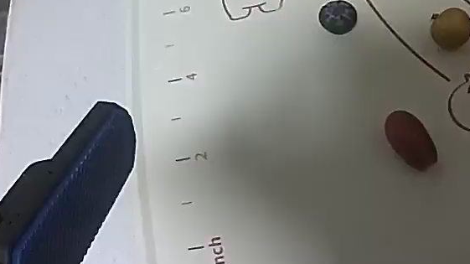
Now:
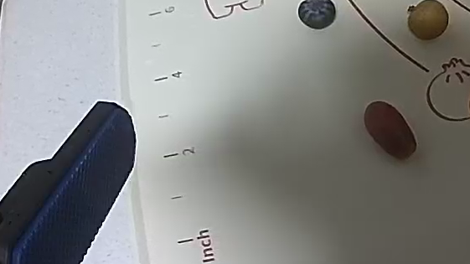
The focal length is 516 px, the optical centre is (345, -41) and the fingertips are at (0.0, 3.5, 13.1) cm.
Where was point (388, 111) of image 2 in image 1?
[410, 121]
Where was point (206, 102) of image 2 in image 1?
[219, 105]
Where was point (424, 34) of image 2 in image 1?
[447, 43]
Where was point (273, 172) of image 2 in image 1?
[282, 179]
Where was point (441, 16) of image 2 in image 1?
[464, 25]
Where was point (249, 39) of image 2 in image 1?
[266, 42]
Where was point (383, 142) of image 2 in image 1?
[403, 153]
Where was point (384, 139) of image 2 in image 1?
[405, 149]
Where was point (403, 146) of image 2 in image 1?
[423, 157]
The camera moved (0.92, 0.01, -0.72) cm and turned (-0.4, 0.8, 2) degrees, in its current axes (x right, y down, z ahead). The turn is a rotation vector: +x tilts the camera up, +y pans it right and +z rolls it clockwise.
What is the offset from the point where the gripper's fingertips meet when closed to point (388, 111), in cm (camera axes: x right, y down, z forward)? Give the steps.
In image 1: (410, 121)
Lens distortion: small
Corrected for the turn = (410, 121) rotated by (0.4, -0.8, -2) degrees = (408, 115)
Shift in x = 408 − 388 = 20 px
Pixels from centre = 408 − 345 = 63 px
Depth = (focal length × move right − pixels from centre × move ahead) ÷ shift = (516 × 0.92 − 63 × (-0.72)) ÷ 20 = (474.72 − (-45.36)) ÷ 20 = 520.08 ÷ 20 = 26.0 cm
Right of the camera ≈ 2.3 cm
Down from the camera ≈ 7.9 cm
From the fingertips = (right, down, depth) − fingertips = (2.3, 7.9, 26.0) − (0.0, 3.5, 13.1) = (2.3, 4.4, 12.9) cm
Is that point where the fingertips would close? no
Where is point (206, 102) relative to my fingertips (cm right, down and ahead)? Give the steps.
In image 1: (219, 105)
Lens distortion: too large to triangulate
Estimated depth ≈ 27.9 cm
Right of the camera ≈ -7.9 cm
Down from the camera ≈ 8.2 cm
From the fingertips = (right, down, depth) − fingertips = (-7.9, 8.2, 27.9) − (0.0, 3.5, 13.1) = (-7.9, 4.7, 14.8) cm
Is that point where the fingertips would close? no
